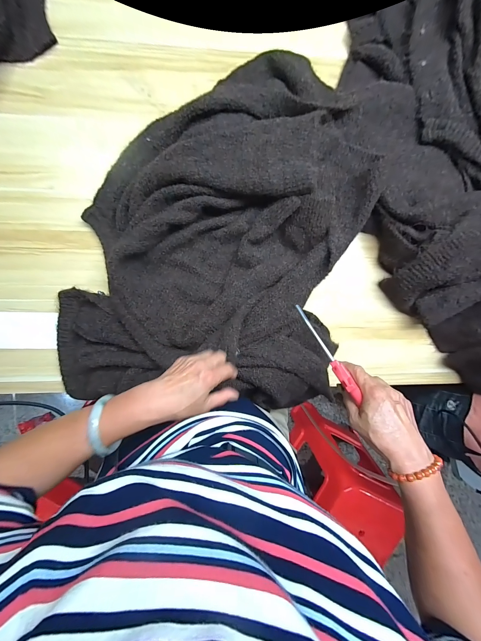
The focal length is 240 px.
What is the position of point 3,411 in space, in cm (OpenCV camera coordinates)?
(-117.8, 45.2, 120.1)

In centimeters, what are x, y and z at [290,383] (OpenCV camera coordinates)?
(9.7, 12.2, 46.8)

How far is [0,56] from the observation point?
1.446ft

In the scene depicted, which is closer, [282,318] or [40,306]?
[282,318]

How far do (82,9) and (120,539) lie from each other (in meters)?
0.830

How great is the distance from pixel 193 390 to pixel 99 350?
0.907ft

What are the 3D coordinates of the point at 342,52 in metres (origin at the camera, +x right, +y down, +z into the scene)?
(0.204, -0.533, 0.480)

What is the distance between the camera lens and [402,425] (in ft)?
0.998

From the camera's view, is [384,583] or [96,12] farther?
[96,12]

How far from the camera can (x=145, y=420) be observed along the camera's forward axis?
29.4cm

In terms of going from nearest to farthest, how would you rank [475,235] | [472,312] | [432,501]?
[432,501] → [475,235] → [472,312]

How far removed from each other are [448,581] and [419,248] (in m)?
0.475

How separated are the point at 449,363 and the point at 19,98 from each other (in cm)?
107.5

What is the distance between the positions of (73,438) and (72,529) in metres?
0.128

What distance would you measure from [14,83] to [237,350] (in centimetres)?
65.2

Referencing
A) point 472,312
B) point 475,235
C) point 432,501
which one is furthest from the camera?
point 472,312

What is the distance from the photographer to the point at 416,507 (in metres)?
0.277

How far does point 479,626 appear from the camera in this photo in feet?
0.777

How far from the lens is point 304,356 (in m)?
0.472

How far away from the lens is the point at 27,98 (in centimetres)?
46.1

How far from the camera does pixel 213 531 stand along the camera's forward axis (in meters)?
0.176

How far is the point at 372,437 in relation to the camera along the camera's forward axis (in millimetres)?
309

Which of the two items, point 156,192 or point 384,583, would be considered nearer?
point 384,583
